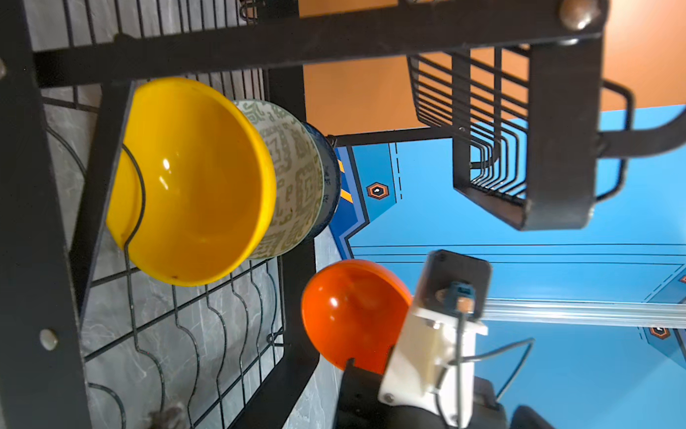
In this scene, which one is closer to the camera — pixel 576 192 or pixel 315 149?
pixel 576 192

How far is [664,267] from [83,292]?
1.005 metres

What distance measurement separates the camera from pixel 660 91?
43.5 cm

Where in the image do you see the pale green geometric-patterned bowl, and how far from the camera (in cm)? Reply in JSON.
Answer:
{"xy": [294, 173], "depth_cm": 26.2}

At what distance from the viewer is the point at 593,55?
3.53 inches

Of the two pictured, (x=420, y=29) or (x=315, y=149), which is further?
(x=315, y=149)

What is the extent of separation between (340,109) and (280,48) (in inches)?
17.02

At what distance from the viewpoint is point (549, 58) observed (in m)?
0.093

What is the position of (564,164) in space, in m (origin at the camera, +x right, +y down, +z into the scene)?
(0.064, -0.013, 0.095)

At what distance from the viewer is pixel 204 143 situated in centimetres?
20.6

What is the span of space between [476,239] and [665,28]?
43.5cm

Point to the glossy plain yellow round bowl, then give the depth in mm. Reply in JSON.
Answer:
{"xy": [196, 182], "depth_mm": 216}

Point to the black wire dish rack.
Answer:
[8, 202]

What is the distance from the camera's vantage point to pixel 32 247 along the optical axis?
5.35 inches

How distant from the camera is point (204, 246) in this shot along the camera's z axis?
21.2cm

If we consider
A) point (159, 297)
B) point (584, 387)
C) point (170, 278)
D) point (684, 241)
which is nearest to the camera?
point (170, 278)

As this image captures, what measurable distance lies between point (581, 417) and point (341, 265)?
0.826m

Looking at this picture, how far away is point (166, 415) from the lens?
84 millimetres

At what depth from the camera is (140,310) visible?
242 millimetres

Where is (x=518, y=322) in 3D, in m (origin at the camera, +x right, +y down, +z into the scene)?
(0.494, 0.285, 0.899)
